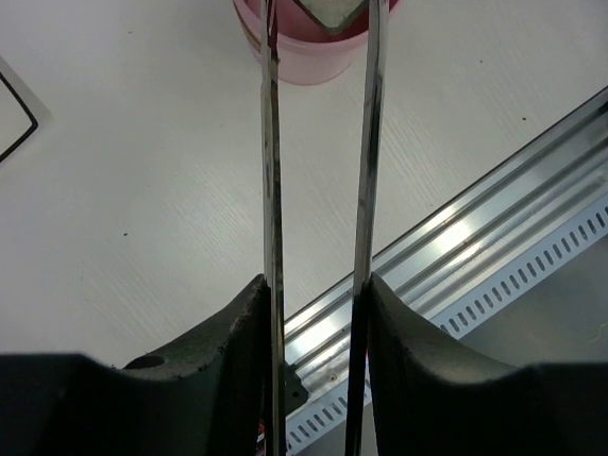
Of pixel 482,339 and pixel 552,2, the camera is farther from pixel 482,339.
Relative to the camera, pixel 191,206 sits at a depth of 15.4 inches.
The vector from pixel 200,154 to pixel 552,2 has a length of 13.9 inches.
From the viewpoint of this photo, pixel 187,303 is 16.2 inches away.
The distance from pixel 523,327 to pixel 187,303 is 14.0 inches.
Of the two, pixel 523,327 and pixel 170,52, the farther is pixel 523,327.
